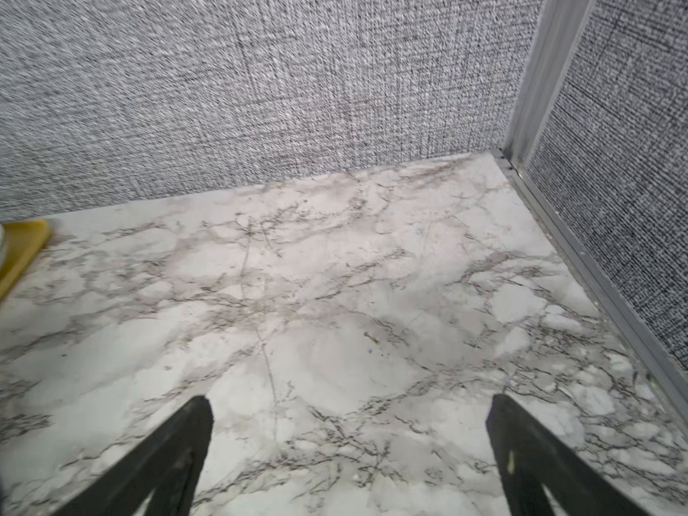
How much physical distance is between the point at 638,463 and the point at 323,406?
252 mm

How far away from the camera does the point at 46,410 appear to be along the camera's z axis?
0.30 m

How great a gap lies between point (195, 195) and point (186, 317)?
22.0 centimetres

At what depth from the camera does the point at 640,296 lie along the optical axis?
13.20 inches

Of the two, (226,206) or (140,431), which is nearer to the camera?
(140,431)

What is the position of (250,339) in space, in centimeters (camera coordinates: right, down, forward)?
(-10.3, 8.3, 32.3)

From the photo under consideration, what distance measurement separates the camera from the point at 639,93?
1.012ft

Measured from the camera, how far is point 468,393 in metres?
0.27

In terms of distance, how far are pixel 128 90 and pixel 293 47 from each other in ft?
0.78

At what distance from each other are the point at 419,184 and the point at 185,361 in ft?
1.23

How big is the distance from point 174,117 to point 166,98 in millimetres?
25

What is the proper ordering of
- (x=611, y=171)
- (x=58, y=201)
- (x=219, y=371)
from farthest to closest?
(x=58, y=201) → (x=611, y=171) → (x=219, y=371)

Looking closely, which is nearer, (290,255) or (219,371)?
(219,371)

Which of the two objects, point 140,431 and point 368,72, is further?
point 368,72

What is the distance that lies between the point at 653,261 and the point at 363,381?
1.156ft

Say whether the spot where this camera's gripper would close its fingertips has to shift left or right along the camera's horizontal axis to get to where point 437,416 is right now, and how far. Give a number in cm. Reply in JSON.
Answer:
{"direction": "right", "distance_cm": 8.0}

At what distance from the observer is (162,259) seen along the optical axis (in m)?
0.41

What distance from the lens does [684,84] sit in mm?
268

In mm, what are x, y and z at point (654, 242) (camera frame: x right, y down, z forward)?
(349, -16, 315)

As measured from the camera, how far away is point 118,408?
0.29 metres

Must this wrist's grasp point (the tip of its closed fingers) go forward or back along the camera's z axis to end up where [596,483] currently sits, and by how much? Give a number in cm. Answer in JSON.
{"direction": "back", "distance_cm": 3.6}

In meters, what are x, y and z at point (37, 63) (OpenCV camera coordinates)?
(-0.389, -0.230, 0.368)

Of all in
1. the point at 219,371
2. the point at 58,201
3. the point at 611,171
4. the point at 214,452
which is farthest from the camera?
the point at 58,201

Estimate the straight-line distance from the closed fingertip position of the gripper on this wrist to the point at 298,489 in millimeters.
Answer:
195

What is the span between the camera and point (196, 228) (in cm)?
44.0

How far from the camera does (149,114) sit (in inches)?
16.62

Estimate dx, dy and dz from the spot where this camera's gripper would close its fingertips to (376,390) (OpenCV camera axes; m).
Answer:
(0.028, 0.068, 0.180)
